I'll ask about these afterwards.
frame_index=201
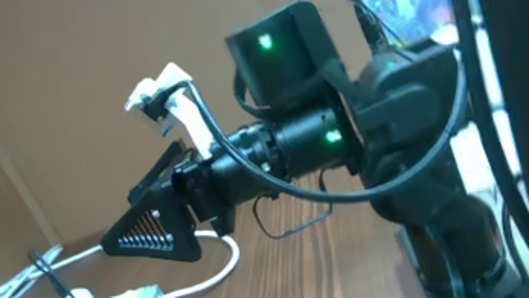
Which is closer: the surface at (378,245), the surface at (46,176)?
the surface at (378,245)
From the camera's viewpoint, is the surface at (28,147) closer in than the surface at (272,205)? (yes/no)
no
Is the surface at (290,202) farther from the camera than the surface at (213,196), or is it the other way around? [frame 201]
the surface at (290,202)
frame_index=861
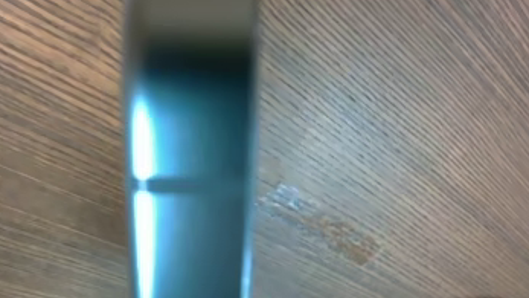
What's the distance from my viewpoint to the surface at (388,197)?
26.1 centimeters
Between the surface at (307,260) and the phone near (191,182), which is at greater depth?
the surface at (307,260)
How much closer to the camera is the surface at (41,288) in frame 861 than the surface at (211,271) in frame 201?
49.6 centimeters
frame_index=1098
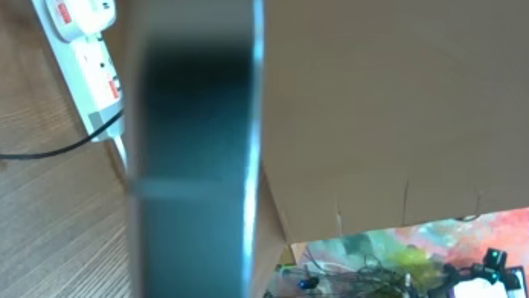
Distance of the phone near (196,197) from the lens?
4.8 centimeters
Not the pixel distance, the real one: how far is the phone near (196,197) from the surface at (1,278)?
37.7 centimeters
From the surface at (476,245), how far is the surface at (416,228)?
28.4 centimeters
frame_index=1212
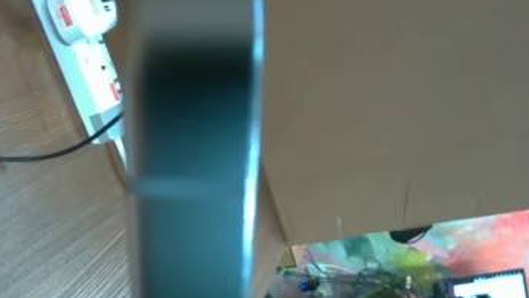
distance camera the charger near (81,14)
43.7 centimeters
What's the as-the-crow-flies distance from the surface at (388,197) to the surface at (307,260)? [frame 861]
5.2 centimeters
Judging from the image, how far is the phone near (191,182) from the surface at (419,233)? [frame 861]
26.2 centimeters
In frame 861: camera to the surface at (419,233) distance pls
28.7 centimeters
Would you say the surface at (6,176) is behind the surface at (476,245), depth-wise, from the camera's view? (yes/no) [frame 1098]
no
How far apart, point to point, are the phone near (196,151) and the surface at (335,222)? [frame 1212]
89.8 centimeters
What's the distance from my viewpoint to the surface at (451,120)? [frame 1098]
80.8 centimeters
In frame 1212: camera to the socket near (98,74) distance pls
48.5 centimeters
